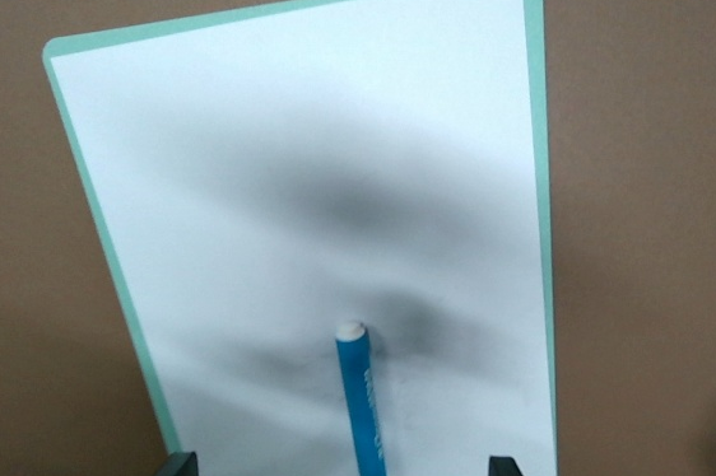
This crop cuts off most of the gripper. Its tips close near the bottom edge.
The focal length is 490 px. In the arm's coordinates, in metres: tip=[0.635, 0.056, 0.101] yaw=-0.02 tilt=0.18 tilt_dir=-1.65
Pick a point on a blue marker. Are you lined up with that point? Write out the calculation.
Blue marker: pixel (353, 336)
Going straight down, the gripper lands at: (358, 355)
Error right in the image ≈ -0.002 m
Error up in the image ≈ 0.009 m
Image right, in the arm's axes = (cos(yaw), sin(yaw)) = (cos(-0.02), sin(-0.02)) = (1.000, -0.020)
Image up, in the arm's axes = (-sin(yaw), cos(yaw)) = (0.020, 1.000)
Move = error right × image right + error up × image up = -0.002 × (1.000, -0.020) + 0.009 × (0.020, 1.000) = (-0.002, 0.009) m
Target = tip + move = (0.635, 0.056) + (-0.002, 0.009) = (0.633, 0.065) m
Length of the move = √((-0.002)² + 0.009²) = 0.009 m
Lined up (within 0.02 m)? 0.009 < 0.02, so yes
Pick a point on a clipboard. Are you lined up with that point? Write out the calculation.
Clipboard: pixel (302, 166)
Going straight down, the gripper lands at: (358, 355)
Error right in the image ≈ -0.024 m
Error up in the image ≈ 0.094 m
Image right, in the arm's axes = (cos(yaw), sin(yaw)) = (cos(-0.02), sin(-0.02)) = (1.000, -0.020)
Image up, in the arm's axes = (-sin(yaw), cos(yaw)) = (0.020, 1.000)
Move = error right × image right + error up × image up = -0.024 × (1.000, -0.020) + 0.094 × (0.020, 1.000) = (-0.022, 0.094) m
Target = tip + move = (0.635, 0.056) + (-0.022, 0.094) = (0.613, 0.150) m
Length of the move = √((-0.022)² + 0.094²) = 0.097 m
Lined up (within 0.02 m)? 0.097 ≥ 0.02, so no
